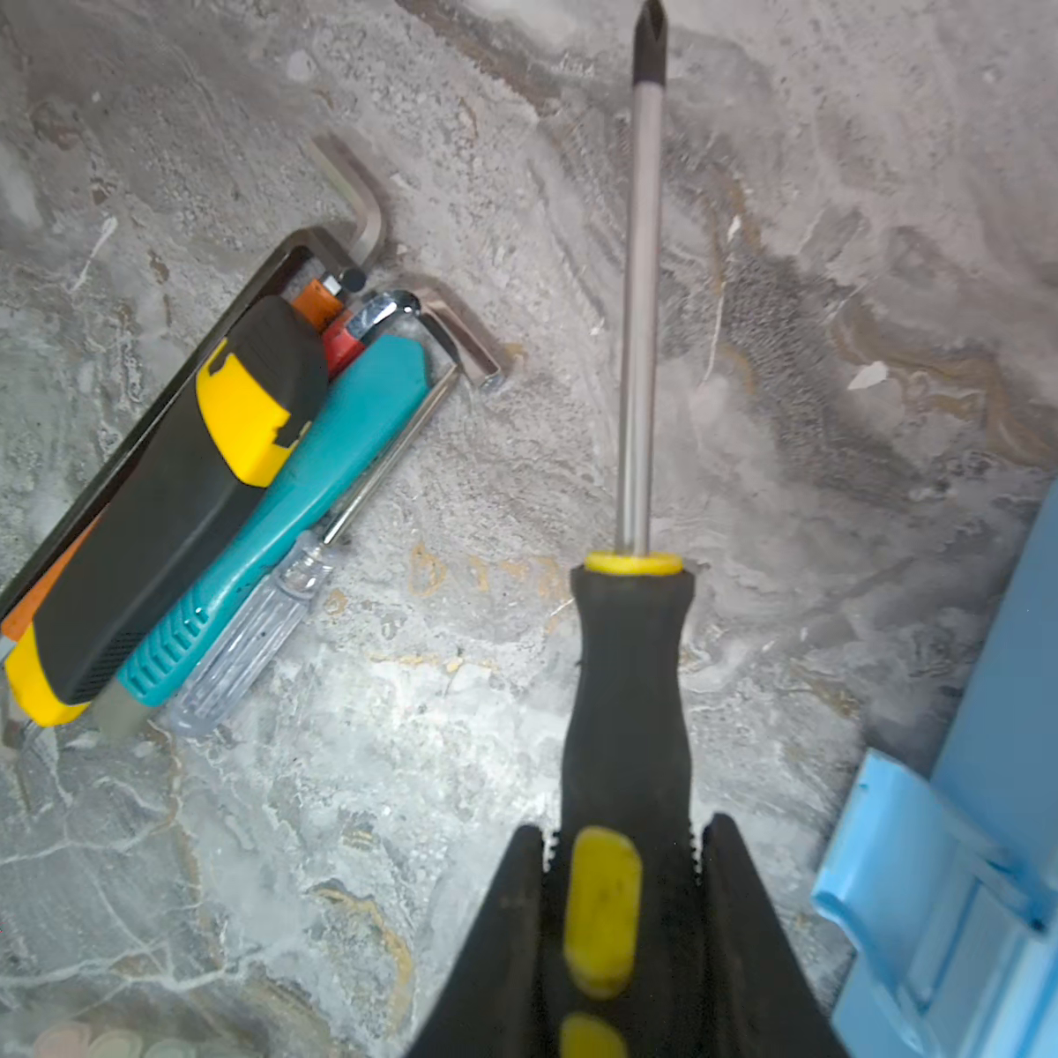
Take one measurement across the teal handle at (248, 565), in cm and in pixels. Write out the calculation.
Actual size ≈ 14.4 cm
Edges: (145, 705), (415, 342)
Size in the image = √((415 − 145)² + (705 − 342)²) = 452 px
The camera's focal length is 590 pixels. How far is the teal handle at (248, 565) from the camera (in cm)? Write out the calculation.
Depth = focal length × actual size ÷ size in the image = 590 × 14.4 ÷ 452 = 18.8 cm
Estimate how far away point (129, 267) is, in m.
0.211
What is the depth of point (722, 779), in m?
0.191
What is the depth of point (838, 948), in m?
0.188
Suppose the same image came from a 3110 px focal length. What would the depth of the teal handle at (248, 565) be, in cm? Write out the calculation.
Depth = focal length × actual size ÷ size in the image = 3110 × 14.4 ÷ 452 = 99.1 cm
